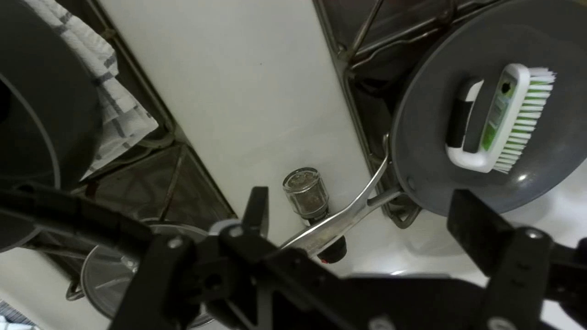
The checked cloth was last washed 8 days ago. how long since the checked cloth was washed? 8 days
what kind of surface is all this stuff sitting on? It's a white stovetop with dark metal grates.
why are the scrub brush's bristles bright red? they're not, they're white
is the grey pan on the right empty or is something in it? not empty, something's in it
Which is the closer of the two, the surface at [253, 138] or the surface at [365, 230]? the surface at [253, 138]
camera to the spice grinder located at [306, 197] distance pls 36.1 centimetres
